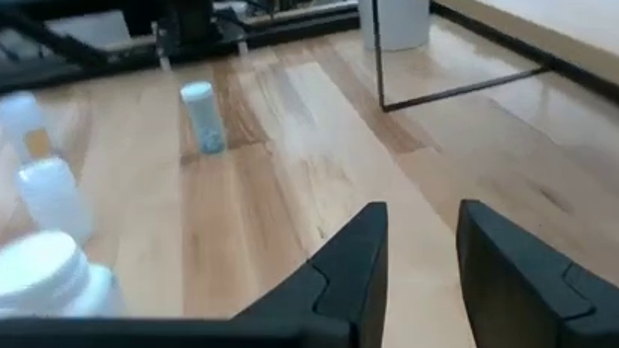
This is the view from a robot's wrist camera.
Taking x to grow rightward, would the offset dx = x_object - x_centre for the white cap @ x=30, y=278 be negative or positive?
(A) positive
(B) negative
(B) negative
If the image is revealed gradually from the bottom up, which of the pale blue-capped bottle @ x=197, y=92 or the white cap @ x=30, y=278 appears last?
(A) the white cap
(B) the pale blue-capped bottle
(B) the pale blue-capped bottle
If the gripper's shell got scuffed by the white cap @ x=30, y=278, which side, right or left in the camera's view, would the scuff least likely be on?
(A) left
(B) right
(B) right
